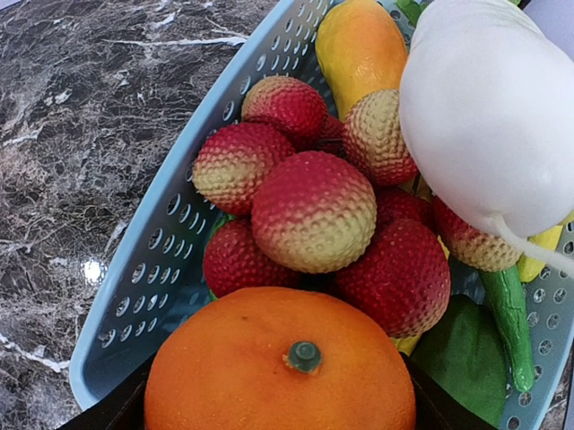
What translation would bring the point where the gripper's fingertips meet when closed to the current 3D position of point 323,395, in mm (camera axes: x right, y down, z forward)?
(9, -15, -39)

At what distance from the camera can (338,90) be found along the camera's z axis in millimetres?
175

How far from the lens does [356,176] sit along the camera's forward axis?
83mm

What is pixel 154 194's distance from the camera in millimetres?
99

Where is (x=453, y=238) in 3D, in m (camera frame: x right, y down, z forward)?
(0.059, 0.008, 0.092)

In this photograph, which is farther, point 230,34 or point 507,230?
point 230,34

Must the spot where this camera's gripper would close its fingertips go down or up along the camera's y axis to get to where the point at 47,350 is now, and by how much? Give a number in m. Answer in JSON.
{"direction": "down", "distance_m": 0.042}

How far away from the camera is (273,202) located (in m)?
0.08

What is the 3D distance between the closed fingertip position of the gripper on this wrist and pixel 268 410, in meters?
0.04

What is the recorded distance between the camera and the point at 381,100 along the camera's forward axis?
0.10 meters

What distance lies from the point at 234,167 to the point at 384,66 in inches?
4.57

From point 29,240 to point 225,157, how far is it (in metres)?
0.18

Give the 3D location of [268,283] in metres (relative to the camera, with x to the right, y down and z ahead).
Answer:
(-0.003, 0.023, 0.103)

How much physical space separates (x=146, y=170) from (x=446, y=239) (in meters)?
0.17

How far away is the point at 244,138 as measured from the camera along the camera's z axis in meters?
0.10

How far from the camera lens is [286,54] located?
152 millimetres

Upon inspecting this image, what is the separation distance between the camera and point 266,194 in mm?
87

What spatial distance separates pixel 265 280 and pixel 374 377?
2.03 inches

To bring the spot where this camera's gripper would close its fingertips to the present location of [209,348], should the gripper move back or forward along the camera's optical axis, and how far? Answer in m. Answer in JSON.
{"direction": "back", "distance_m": 0.032}

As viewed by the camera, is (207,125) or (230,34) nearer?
(207,125)

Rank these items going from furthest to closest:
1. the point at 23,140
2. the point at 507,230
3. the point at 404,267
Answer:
1. the point at 23,140
2. the point at 404,267
3. the point at 507,230

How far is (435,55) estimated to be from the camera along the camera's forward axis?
5.4 cm

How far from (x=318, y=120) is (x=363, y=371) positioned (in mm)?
99

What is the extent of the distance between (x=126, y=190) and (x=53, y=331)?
0.11 meters

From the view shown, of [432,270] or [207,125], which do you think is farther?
[207,125]

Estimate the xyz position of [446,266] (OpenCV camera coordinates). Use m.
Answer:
(0.054, 0.016, 0.089)

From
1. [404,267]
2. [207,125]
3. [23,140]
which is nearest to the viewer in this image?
[404,267]
